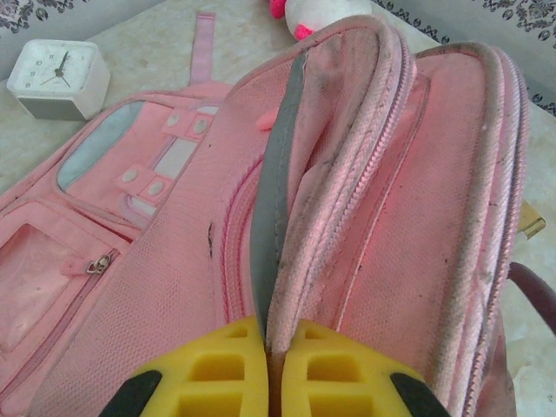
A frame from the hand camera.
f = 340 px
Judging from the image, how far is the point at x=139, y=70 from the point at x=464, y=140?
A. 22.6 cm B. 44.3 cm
B. 44.3 cm

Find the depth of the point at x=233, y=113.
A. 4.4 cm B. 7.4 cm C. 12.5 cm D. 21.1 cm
D. 21.1 cm

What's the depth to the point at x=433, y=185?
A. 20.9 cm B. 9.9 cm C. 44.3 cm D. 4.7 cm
B. 9.9 cm

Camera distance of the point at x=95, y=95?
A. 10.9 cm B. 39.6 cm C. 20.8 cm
B. 39.6 cm

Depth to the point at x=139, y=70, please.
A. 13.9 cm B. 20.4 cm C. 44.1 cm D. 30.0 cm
C. 44.1 cm

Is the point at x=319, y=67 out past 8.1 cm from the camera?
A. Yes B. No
A. Yes

